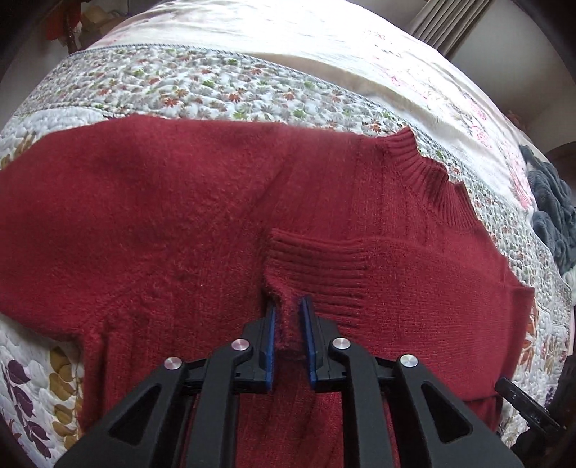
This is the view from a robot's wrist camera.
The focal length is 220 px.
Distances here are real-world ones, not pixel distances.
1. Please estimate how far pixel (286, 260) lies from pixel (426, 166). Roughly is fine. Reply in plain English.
~8 inches
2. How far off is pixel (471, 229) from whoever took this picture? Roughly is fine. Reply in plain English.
It's 8 inches away.
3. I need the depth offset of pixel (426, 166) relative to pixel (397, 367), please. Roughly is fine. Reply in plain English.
My estimate is 5 inches.
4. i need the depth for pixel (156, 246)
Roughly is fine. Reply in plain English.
Estimated at 4 inches.
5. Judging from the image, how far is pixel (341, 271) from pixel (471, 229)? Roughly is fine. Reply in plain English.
Close to 8 inches.
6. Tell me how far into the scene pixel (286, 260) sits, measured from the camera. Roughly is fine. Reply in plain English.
5 inches from the camera.
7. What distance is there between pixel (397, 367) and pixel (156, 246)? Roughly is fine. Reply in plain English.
The distance is about 5 inches.
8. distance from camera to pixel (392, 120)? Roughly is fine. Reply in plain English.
Estimated at 9 inches.
